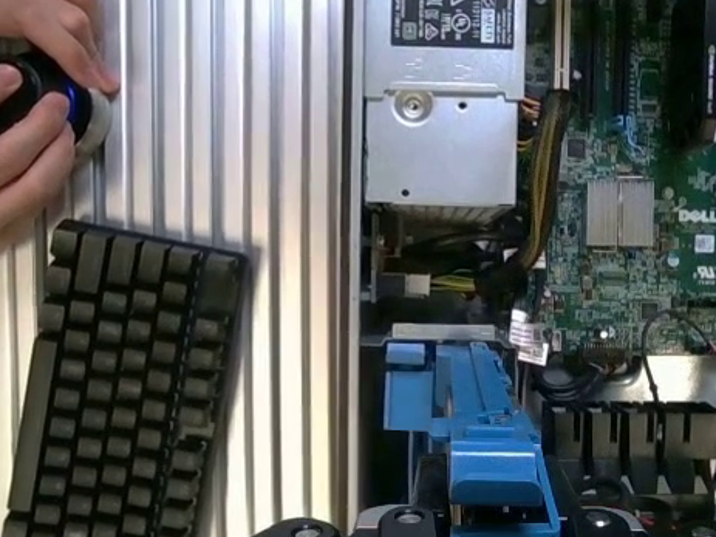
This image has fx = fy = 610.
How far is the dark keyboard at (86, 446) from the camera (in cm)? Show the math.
Physical size ~ 12.0 cm
Endpoints: (20, 435), (204, 466)
Apparent size = sqrt((204 - 20)**2 + (466 - 435)**2) = 187 px
Distance from the camera = focal length * physical size / apparent size = 610 * 12.0 / 187 = 39.1 cm
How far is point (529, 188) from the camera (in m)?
0.326
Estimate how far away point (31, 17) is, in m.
0.362
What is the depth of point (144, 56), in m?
0.415
